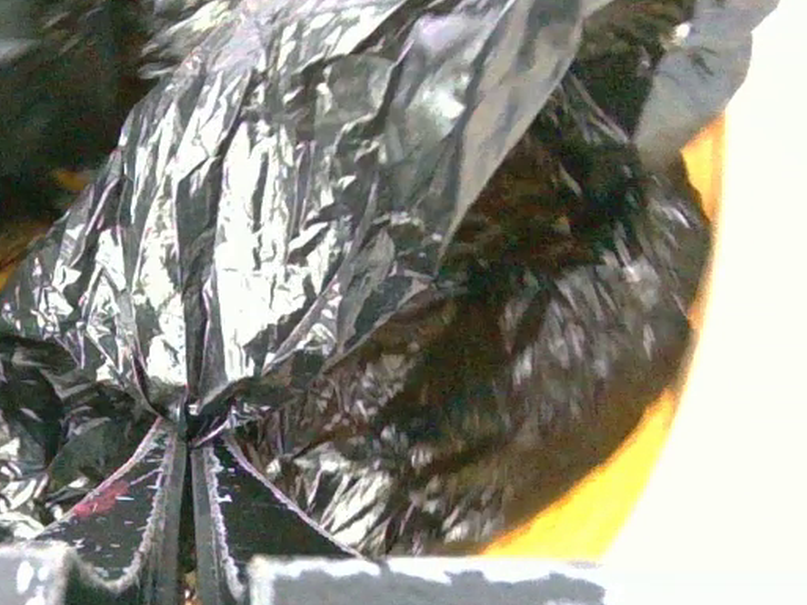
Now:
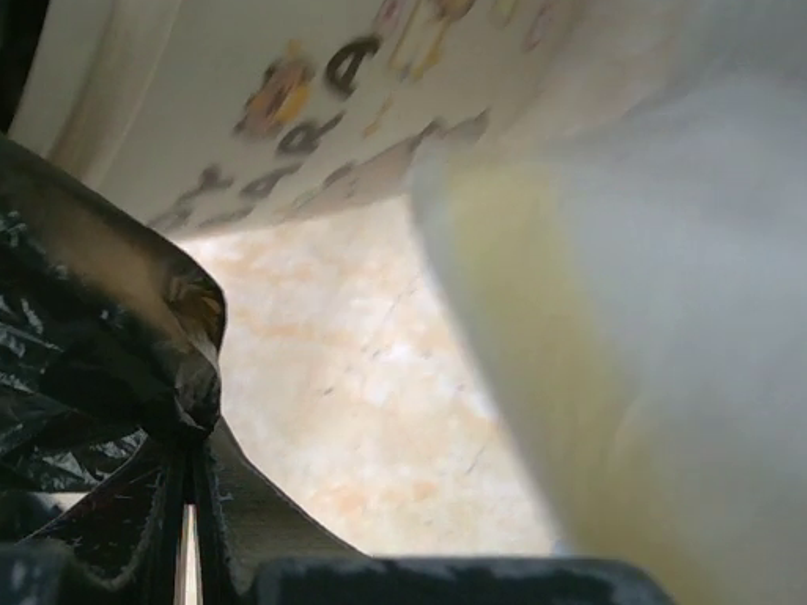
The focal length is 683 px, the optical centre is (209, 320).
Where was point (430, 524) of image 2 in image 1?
out of view
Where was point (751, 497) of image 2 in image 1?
out of view
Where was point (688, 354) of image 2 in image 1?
out of view
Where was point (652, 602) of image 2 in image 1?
on the gripper
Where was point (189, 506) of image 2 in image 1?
on the gripper
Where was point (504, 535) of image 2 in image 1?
out of view
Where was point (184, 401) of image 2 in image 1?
moved
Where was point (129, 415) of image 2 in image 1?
moved
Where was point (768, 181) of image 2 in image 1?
out of view
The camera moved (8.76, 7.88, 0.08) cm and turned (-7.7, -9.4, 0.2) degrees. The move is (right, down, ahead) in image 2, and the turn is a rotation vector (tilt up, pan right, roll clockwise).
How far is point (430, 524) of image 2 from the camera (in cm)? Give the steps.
In image 1: out of view, so can't triangulate
Depth ~ 34.8 cm
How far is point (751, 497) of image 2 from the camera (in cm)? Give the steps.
In image 1: out of view, so can't triangulate
Depth ~ 4.8 cm
